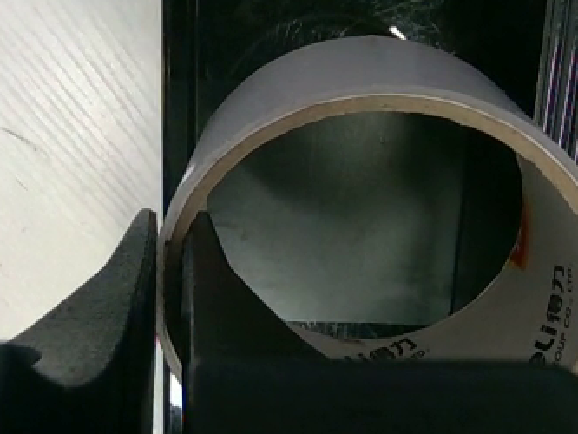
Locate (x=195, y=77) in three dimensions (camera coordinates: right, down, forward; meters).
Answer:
(-0.030, -0.044, 0.209)

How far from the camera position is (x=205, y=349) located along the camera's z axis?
0.080 metres

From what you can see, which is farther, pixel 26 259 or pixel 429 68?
pixel 26 259

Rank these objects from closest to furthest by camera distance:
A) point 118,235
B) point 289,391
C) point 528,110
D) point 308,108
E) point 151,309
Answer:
point 289,391, point 151,309, point 308,108, point 528,110, point 118,235

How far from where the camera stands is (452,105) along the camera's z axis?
11.8cm

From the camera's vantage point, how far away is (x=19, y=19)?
205 millimetres

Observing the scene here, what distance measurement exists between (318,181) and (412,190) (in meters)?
0.029

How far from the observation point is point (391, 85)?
12.1cm

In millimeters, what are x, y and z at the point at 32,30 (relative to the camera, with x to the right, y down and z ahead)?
(-83, -60, 206)

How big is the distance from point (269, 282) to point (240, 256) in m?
0.013

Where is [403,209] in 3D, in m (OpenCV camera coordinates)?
(0.036, -0.003, 0.220)

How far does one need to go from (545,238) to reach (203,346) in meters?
0.103

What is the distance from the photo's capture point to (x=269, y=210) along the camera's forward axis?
8.66 inches

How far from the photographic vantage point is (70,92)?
21.3 cm

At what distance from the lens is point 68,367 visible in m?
0.072

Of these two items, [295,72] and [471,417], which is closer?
[471,417]

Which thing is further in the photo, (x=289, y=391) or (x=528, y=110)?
(x=528, y=110)

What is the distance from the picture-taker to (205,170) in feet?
0.403

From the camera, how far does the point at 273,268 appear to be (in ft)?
0.743

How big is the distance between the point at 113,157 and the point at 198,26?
52 millimetres

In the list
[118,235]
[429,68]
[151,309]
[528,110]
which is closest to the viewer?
[151,309]

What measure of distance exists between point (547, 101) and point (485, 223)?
4.0cm

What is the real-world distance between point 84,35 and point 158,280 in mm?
130
